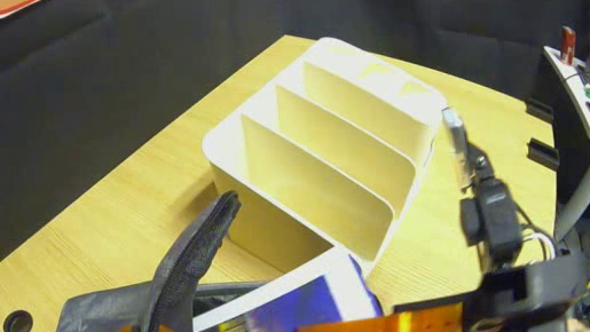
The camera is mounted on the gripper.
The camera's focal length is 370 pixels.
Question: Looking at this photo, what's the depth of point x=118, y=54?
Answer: Somewhere near 50.1 cm.

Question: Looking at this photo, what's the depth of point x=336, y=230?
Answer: Somewhere near 52.4 cm.

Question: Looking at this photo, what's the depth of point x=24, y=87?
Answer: Somewhere near 37.2 cm.

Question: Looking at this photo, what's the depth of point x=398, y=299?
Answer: Somewhere near 47.0 cm.

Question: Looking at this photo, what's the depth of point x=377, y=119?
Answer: Somewhere near 59.7 cm.

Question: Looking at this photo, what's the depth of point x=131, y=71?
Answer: Somewhere near 54.2 cm.

